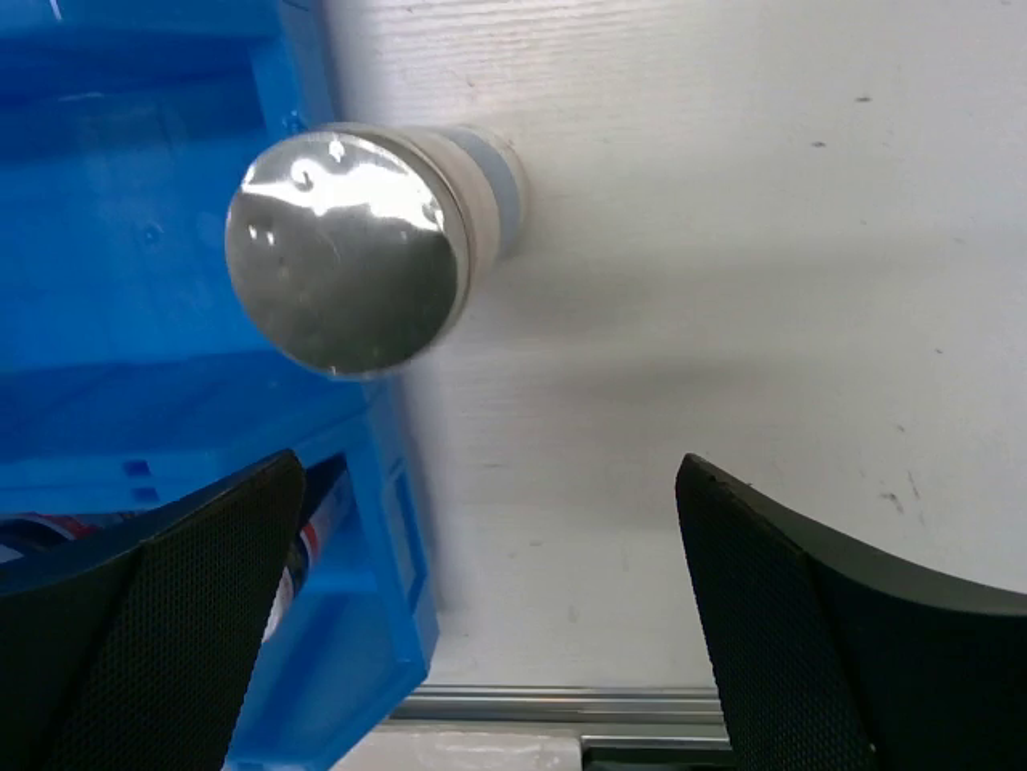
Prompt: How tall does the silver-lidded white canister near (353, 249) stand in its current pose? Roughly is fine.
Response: 0.15 metres

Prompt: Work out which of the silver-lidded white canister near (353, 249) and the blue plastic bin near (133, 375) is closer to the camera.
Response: The silver-lidded white canister

